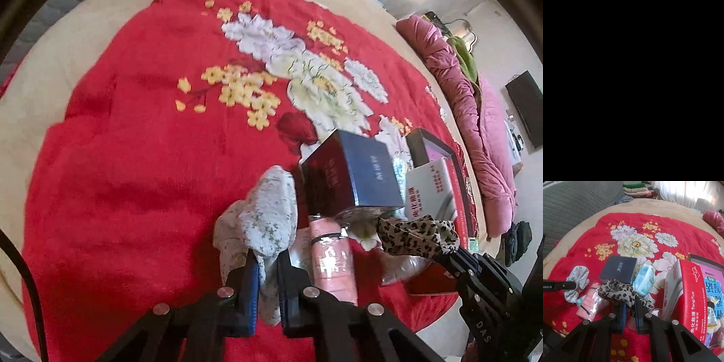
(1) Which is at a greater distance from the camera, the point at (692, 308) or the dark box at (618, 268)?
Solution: the dark box at (618, 268)
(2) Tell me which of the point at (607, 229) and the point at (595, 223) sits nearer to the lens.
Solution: the point at (607, 229)
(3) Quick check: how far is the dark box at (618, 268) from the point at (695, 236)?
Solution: approximately 471mm
